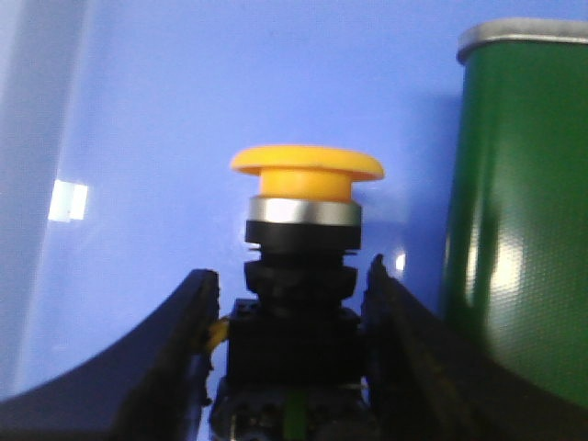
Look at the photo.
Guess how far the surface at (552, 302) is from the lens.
11.3 centimeters
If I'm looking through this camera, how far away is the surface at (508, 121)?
11.7 centimeters
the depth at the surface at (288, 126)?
19.6 centimeters
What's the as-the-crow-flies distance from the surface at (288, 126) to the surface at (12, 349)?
15.6 centimeters
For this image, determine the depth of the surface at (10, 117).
19.2 centimeters
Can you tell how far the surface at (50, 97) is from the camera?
20.5 centimeters
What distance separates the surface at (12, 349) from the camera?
20.0 centimeters
